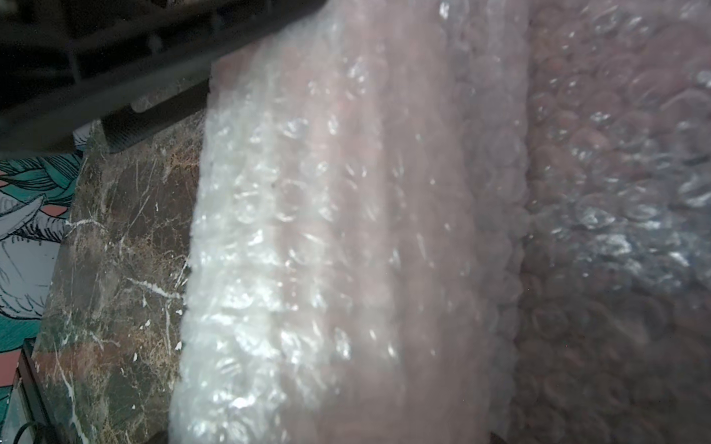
The spot at (x=701, y=4) lies at roughly 11cm from the camera.
Measured from the camera, the farther of the spot at (x=263, y=267) and the spot at (x=111, y=232) is the spot at (x=111, y=232).
Out of the spot at (x=681, y=140) and the spot at (x=236, y=171), the one further from the camera is the spot at (x=681, y=140).
The spot at (x=365, y=90) lies at roughly 7cm from the camera.
The distance between the camera and the spot at (x=612, y=416) comes out to 9cm.
The vector from the spot at (x=236, y=171) to the spot at (x=365, y=90) has a length of 3cm.
